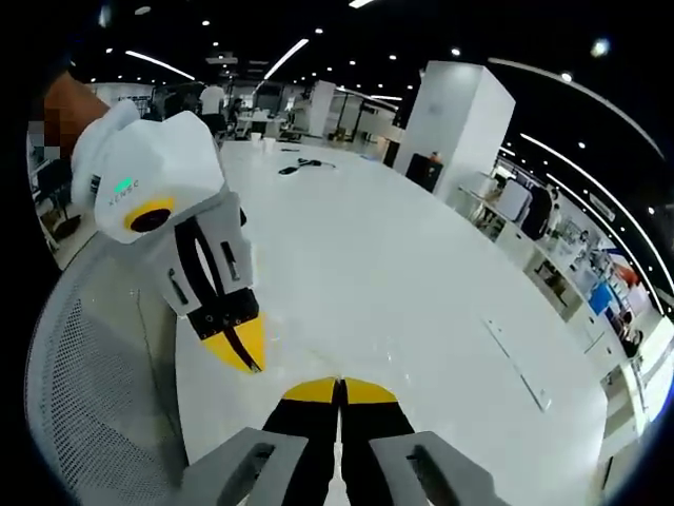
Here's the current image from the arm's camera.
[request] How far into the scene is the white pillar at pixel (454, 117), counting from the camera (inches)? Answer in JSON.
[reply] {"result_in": 72.0}
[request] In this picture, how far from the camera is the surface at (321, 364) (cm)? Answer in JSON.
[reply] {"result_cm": 27.1}
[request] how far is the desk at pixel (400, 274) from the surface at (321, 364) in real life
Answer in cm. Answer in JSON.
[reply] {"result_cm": 28.0}
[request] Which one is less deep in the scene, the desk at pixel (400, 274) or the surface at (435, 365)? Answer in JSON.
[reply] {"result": "surface at (435, 365)"}
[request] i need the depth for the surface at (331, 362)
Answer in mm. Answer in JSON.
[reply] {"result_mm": 276}
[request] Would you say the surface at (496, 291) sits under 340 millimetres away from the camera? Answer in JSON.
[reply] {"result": false}
